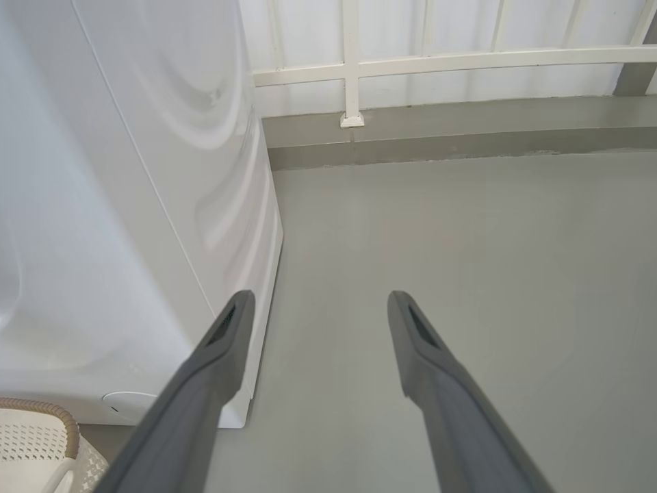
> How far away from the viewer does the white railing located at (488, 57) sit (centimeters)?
Looks like 91.3 centimeters.
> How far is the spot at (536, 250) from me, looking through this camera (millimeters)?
I'd say 669 millimeters.
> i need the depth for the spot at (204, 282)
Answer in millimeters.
Approximately 332 millimeters.
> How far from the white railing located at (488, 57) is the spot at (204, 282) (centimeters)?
The distance is about 96.7 centimeters.
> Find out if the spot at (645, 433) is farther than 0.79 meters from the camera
no
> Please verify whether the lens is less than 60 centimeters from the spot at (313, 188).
no
